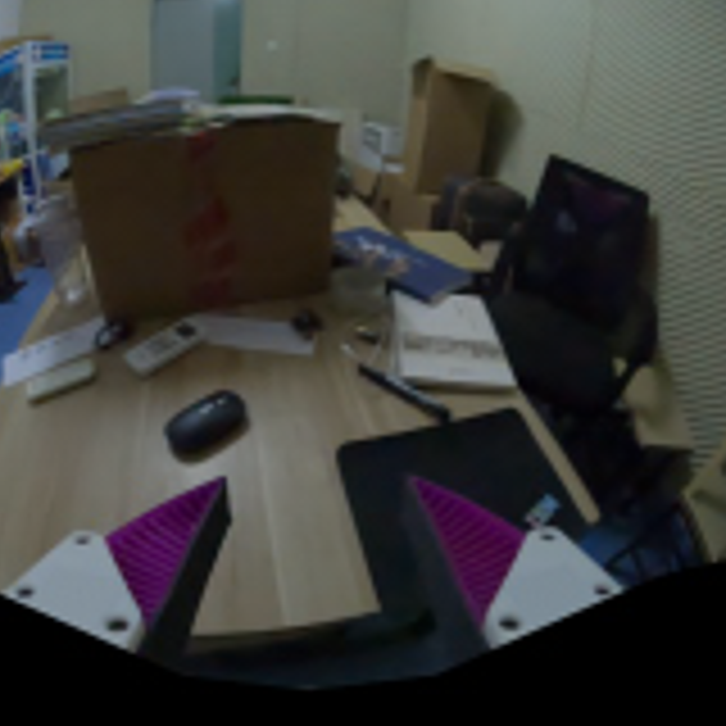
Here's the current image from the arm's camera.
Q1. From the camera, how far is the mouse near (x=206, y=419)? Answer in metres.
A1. About 0.418m.

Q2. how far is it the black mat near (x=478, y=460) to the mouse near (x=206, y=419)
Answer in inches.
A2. About 12.4in.

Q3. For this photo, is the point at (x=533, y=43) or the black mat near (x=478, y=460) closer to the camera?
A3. The black mat near (x=478, y=460).

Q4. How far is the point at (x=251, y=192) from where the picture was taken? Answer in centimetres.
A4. About 53.4cm.

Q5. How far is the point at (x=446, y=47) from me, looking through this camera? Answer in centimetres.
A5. About 222.6cm.

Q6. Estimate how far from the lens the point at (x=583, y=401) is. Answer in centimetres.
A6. About 95.6cm.

